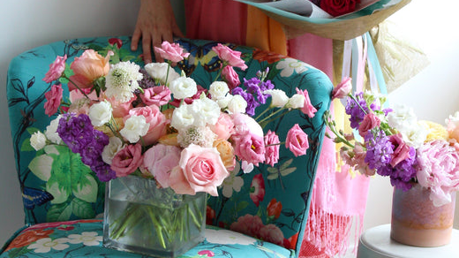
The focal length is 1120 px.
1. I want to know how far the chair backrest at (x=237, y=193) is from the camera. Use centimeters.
221.7 cm
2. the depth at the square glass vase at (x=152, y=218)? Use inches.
78.8 in
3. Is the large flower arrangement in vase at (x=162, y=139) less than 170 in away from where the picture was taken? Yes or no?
Yes
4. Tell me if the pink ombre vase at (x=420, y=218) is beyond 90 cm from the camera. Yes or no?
Yes
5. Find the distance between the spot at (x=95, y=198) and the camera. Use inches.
88.5 in
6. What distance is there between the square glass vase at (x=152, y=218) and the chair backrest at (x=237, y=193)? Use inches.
10.5 in
